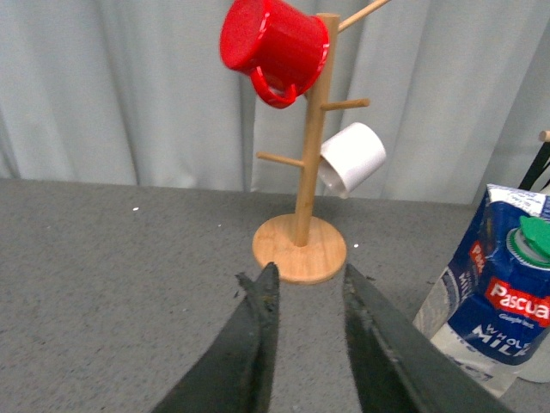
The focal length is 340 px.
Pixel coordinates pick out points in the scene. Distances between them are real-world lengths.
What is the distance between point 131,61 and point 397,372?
534mm

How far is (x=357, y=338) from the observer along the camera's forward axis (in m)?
0.084

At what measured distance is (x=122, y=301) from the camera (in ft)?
1.301

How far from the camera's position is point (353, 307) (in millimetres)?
85

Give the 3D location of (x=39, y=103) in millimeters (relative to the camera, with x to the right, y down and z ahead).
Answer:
(-353, -163, 509)

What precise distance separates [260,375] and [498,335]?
22.7cm

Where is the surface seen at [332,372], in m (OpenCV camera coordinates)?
(0.057, 0.158, 0.340)

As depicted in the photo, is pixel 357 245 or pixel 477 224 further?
pixel 357 245

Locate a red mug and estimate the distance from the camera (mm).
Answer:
(273,45), 267 mm

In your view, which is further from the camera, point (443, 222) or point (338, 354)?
point (443, 222)

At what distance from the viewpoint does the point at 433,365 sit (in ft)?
0.205

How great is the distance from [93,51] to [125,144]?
0.461 ft

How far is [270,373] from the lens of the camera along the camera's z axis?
0.084 m

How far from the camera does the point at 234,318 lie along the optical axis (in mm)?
75

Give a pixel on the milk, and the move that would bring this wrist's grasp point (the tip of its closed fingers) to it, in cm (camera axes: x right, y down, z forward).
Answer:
(498, 301), offset (13.6, 4.0, 12.0)

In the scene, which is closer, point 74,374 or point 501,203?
point 501,203

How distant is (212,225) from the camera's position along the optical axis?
1.693 feet

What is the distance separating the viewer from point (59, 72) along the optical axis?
480mm

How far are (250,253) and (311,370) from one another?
18.1 cm
